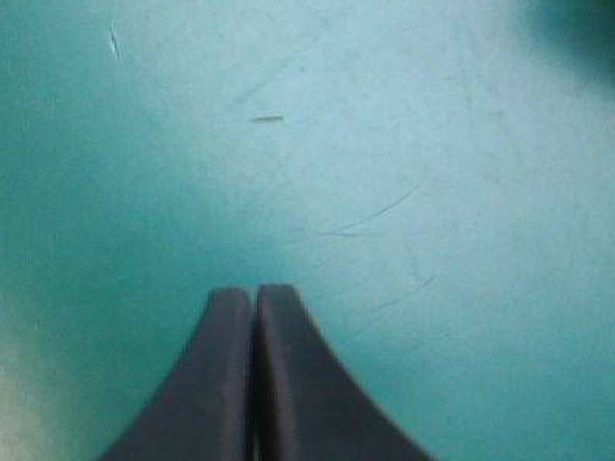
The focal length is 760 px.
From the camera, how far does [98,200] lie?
0.223 meters

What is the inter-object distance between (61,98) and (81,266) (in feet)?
0.167

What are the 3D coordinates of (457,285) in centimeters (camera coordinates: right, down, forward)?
(4.3, 1.6, 23.2)

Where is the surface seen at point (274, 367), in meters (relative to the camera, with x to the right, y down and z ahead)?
(-0.004, 0.016, 0.093)

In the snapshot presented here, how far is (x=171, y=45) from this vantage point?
22.6 cm

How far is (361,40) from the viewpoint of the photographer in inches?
9.09

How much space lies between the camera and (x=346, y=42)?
230 mm

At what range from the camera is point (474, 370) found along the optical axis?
23.1 cm

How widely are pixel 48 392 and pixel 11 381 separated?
0.011 metres

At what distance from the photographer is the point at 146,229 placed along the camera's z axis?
224mm

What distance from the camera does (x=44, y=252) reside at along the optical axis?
222 mm

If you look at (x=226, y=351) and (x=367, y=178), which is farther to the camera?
(x=367, y=178)

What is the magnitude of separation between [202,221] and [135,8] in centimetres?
6.9

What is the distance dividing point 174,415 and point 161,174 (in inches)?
5.89

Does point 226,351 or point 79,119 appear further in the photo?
point 79,119

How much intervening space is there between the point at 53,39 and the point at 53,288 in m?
0.075

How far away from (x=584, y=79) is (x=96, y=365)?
16.8 cm

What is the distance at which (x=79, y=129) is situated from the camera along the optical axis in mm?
223

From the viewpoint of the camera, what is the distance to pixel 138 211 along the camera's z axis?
0.736ft

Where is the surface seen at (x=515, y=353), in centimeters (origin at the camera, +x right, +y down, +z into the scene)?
(5.9, 3.5, 23.2)

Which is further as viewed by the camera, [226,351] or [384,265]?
[384,265]
